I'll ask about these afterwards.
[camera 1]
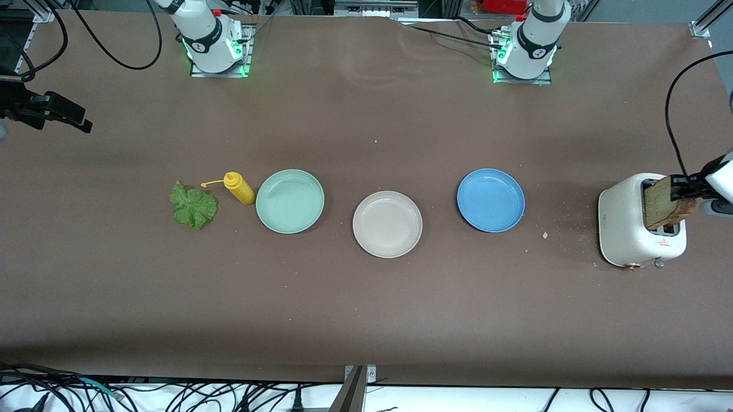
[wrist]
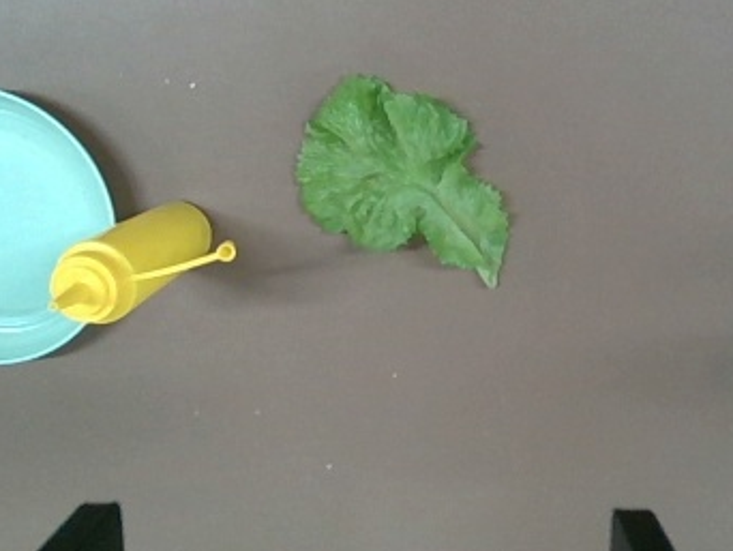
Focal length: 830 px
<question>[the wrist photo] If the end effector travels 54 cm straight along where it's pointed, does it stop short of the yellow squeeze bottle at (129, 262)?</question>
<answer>no</answer>
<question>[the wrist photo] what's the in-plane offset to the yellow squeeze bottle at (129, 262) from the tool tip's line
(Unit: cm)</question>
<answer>left by 15.1 cm, then up by 0.6 cm</answer>
